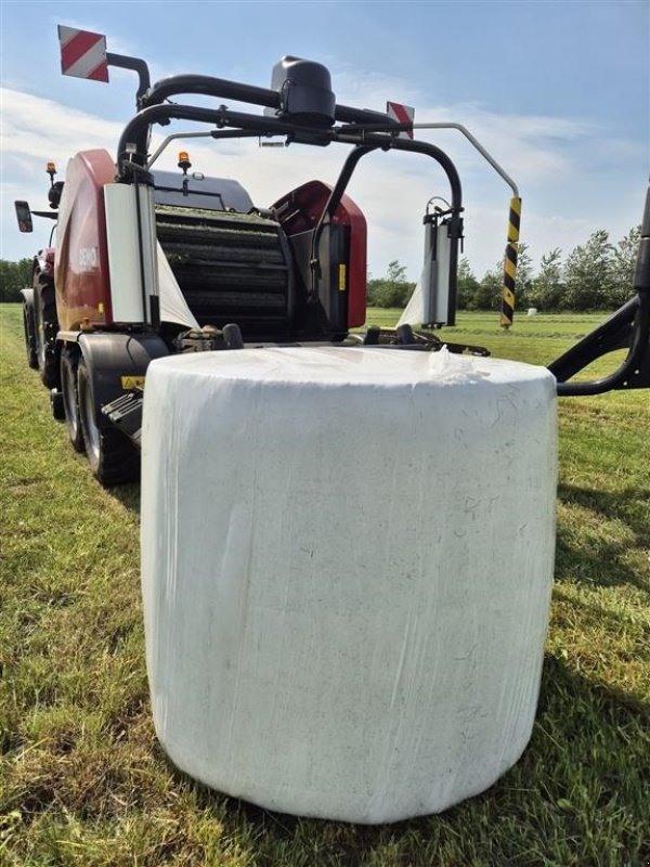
[request] With the gripper opened to 0.59 m, will the plastic bale wrap at x=347, y=572 fit between the fingers?
[reply] No.
[request] Can you tell how far the plastic bale wrap at x=347, y=572 is from the camera in metres? Round it.
[reply] 2.6 m.
